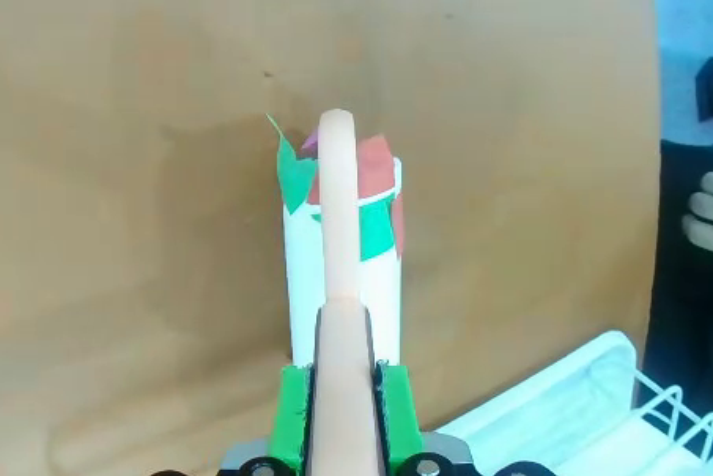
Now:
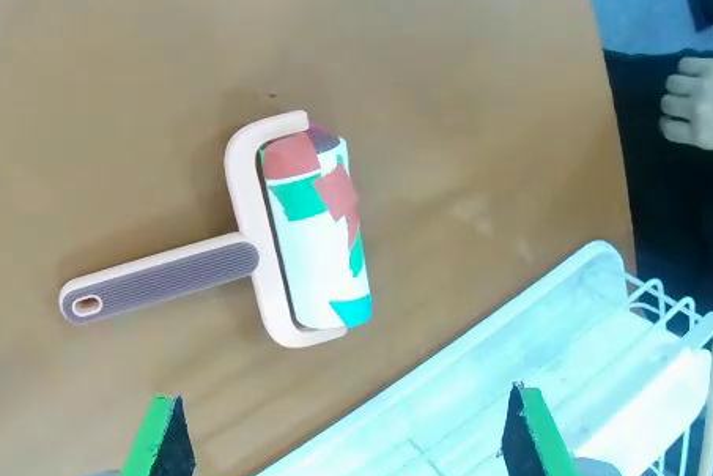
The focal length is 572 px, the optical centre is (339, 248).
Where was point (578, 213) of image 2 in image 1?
[601, 296]
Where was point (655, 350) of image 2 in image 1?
[676, 474]
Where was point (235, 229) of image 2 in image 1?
moved
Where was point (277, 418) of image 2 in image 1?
out of view
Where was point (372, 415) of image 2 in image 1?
out of view
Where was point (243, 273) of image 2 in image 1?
moved
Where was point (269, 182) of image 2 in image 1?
moved
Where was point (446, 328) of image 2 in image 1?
[430, 413]
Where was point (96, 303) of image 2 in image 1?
moved
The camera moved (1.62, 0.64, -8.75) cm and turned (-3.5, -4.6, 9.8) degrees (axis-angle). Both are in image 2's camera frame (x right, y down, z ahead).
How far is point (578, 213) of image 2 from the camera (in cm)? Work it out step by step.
Match in image 1: (601, 296)
Lens distortion: too large to triangulate
Depth ≈ 43.4 cm
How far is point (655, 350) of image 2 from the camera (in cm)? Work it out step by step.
Match in image 1: (676, 474)
Lens distortion: too large to triangulate
Depth ≈ 34.3 cm
